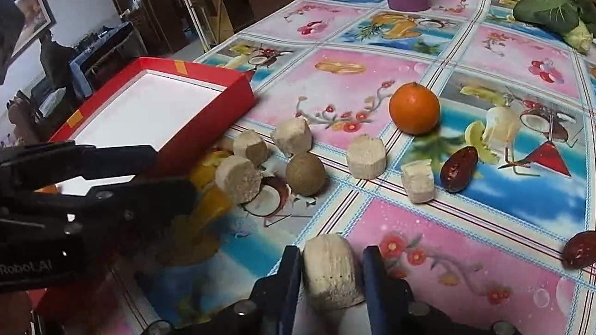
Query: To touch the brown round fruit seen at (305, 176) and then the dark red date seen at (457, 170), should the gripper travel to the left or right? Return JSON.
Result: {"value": "right"}
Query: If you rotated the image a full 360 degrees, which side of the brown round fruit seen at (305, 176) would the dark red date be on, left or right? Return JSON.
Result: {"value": "right"}
